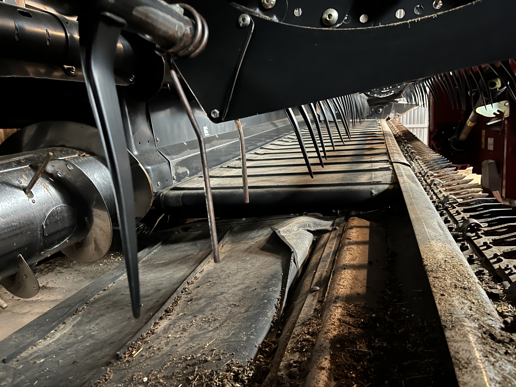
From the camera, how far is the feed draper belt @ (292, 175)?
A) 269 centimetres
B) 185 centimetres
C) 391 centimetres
B
